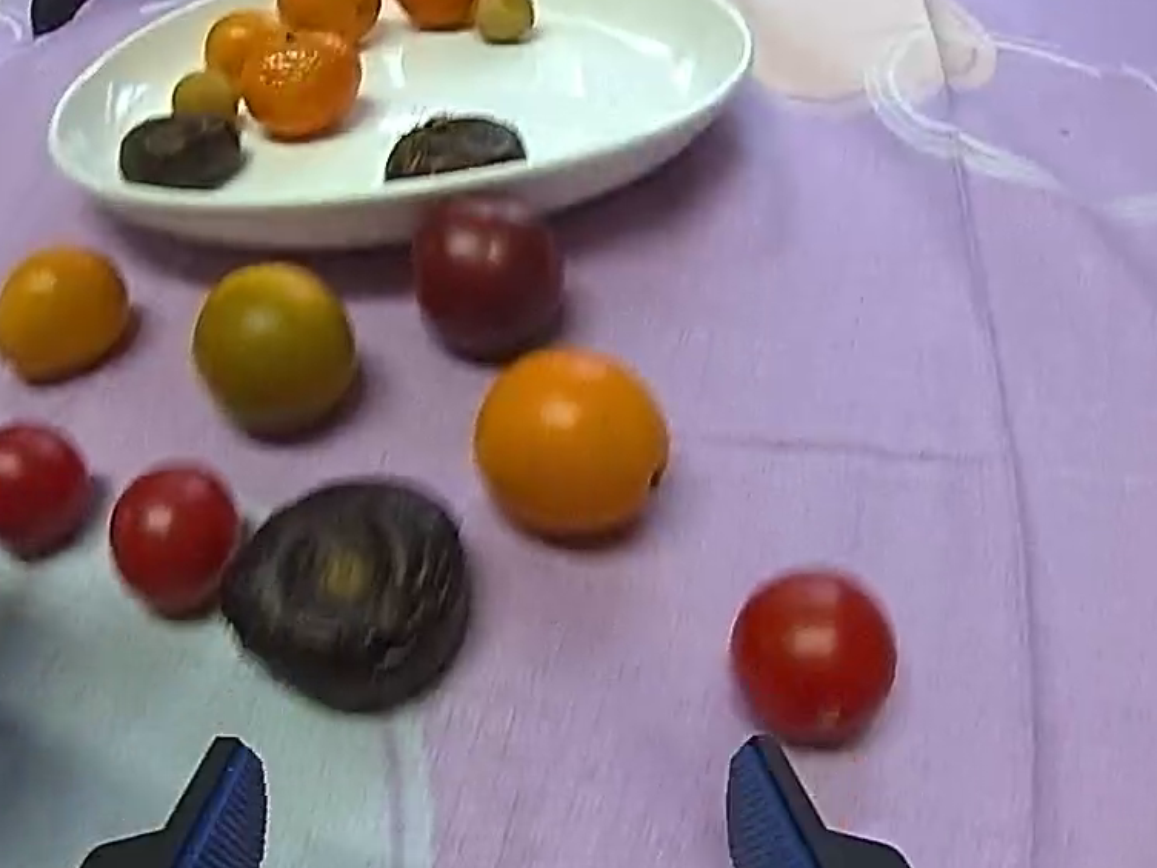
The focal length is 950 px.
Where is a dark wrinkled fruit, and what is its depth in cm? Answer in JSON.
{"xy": [343, 594], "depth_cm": 16.9}
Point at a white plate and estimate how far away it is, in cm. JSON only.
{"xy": [634, 53], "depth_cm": 34.3}
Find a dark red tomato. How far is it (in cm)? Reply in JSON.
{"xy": [814, 644], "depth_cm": 15.2}
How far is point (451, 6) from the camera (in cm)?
36.6
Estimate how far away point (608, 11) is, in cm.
36.0
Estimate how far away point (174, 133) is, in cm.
28.1
